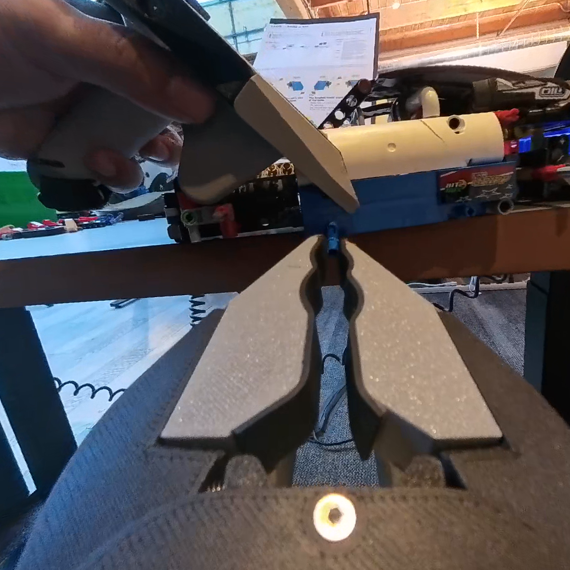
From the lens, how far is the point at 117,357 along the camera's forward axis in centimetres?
180.5

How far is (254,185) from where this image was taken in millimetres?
183

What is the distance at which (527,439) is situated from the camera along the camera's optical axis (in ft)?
0.195

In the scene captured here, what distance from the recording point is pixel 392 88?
0.547ft

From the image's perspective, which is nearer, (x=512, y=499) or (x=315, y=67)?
(x=512, y=499)

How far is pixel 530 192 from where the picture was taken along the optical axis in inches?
6.70

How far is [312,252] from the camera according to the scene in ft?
0.400

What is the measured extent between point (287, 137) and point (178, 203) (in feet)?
0.269

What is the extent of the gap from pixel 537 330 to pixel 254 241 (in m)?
0.536

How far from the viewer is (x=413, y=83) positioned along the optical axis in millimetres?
164

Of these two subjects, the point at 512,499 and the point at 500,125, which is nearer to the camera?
the point at 512,499

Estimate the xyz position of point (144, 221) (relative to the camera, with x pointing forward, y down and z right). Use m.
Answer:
(0.539, -0.094, -0.198)

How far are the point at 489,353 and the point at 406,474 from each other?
0.038 meters

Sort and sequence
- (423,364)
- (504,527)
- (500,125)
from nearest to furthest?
(504,527)
(423,364)
(500,125)

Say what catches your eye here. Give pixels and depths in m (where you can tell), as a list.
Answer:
- small blue pin (331, 238)
- printed paper (322, 59): 0.791 m

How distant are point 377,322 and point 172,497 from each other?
57 mm

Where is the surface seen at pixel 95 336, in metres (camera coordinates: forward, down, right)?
(2.132, 0.283, -1.030)

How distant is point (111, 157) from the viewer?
180mm
